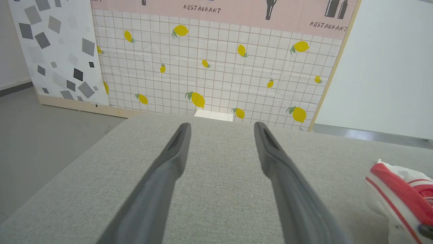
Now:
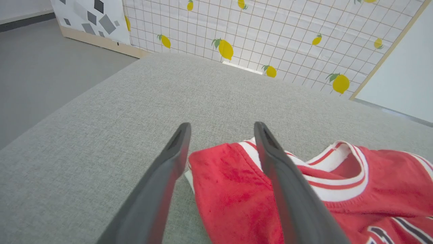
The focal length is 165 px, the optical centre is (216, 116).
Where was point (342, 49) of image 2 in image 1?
[291, 87]
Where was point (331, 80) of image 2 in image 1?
[290, 113]
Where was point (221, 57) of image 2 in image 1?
[194, 106]
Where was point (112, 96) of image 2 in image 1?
[102, 159]
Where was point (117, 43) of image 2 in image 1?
[96, 105]
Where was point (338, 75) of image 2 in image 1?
[294, 108]
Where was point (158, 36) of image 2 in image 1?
[135, 95]
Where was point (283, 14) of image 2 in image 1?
[240, 68]
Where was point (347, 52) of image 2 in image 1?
[296, 89]
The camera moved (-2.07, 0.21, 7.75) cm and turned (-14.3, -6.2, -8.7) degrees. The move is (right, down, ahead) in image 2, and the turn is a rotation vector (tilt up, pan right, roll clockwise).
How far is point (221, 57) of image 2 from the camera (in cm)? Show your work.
Match in image 1: (194, 106)
Lens distortion: small
Corrected for the turn = (194, 106) rotated by (14.3, 6.2, 8.7) degrees = (216, 61)
Parallax in x = 216 - 221 = -5 px, too small to triangulate
Depth by eye ≈ 88.4 cm
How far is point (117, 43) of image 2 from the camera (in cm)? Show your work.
Match in image 1: (96, 105)
Lens distortion: small
Corrected for the turn = (96, 105) rotated by (14.3, 6.2, 8.7) degrees = (121, 47)
Parallax in x = 121 - 117 = 4 px, too small to triangulate
Depth by eye ≈ 101.7 cm
